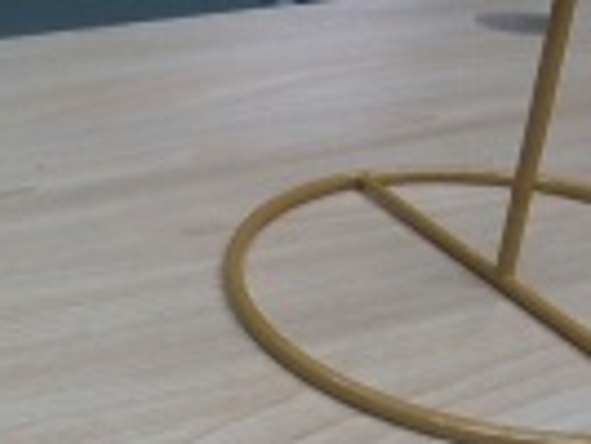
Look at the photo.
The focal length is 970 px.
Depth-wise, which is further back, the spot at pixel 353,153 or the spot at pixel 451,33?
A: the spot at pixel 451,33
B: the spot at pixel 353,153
A
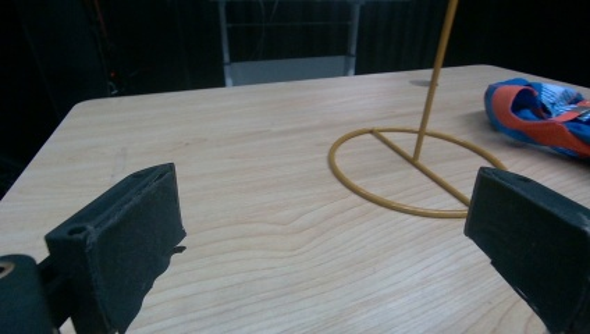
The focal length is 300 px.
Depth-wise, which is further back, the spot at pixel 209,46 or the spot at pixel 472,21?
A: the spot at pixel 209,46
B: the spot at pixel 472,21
A
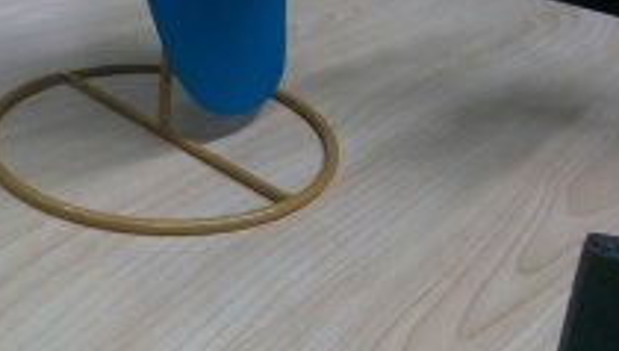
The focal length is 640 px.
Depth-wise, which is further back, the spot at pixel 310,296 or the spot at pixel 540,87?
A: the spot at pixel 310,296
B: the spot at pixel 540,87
B
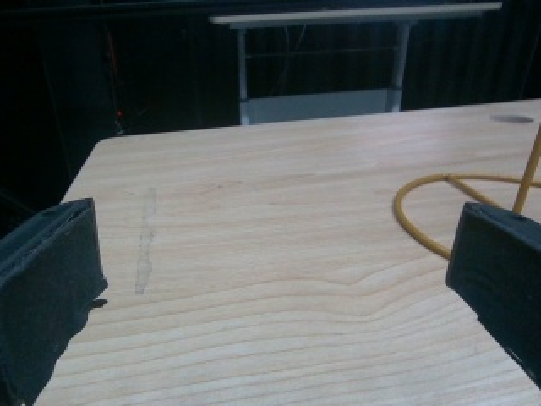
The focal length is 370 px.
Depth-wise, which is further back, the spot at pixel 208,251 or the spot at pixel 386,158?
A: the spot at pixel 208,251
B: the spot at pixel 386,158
B
